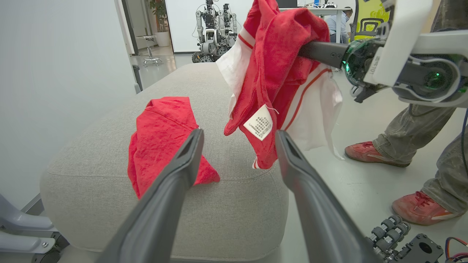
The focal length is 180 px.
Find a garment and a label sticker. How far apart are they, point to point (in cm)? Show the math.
Garment: pixel (166, 123), depth ≈ 31.7 cm
Label sticker: pixel (259, 124), depth ≈ 17.0 cm
Offset across the image ≈ 14.4 cm
Depth offset = 31.7 - 17.0 = 14.7 cm
Total distance = sqrt(offset across the image^2 + depth offset^2) = sqrt(14.4^2 + 14.7^2) = 20.6 cm
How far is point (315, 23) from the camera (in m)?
0.172
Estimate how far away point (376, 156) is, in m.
0.825
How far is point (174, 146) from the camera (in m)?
0.308
